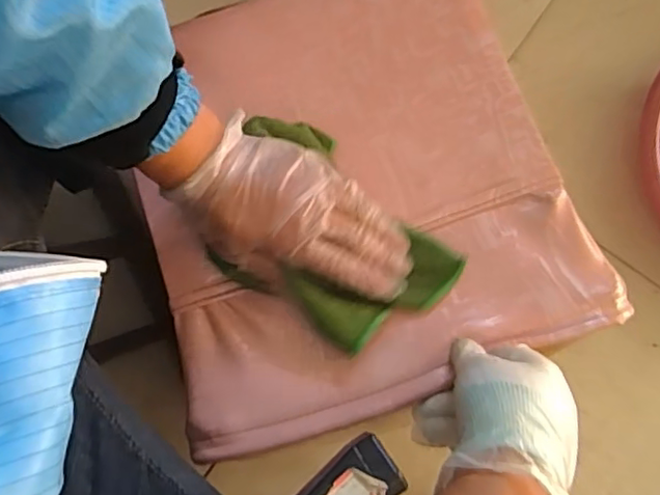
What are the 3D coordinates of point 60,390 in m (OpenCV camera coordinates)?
(-0.079, 0.042, 0.187)

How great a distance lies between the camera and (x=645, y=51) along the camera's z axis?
0.804 m

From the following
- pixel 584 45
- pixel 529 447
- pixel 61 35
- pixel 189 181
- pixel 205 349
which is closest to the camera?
pixel 61 35

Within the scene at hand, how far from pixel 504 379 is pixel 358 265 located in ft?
0.397

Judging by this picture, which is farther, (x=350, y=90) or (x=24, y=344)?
(x=350, y=90)

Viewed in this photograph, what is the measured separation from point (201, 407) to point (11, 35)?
26.3 cm

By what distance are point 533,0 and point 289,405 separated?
27.04 inches

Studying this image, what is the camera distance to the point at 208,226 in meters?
0.395

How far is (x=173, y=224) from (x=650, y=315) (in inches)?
23.59

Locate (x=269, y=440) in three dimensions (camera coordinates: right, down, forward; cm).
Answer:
(-3.9, 12.5, 41.2)

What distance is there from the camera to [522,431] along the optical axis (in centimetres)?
31.2

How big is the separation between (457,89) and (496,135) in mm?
47

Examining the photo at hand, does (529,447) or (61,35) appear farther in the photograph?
(529,447)

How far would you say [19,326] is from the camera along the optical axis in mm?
185

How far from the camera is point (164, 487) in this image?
347 millimetres

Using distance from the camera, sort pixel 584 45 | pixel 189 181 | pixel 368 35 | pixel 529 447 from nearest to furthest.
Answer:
pixel 529 447 → pixel 189 181 → pixel 368 35 → pixel 584 45

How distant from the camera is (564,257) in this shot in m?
0.443

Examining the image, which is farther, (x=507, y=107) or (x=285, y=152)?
(x=507, y=107)

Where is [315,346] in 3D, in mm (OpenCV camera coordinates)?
(-9, 68, 433)

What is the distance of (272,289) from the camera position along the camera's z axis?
1.405 ft

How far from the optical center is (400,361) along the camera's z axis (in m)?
0.422

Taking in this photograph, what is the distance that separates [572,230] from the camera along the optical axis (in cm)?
45.0

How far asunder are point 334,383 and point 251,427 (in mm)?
61
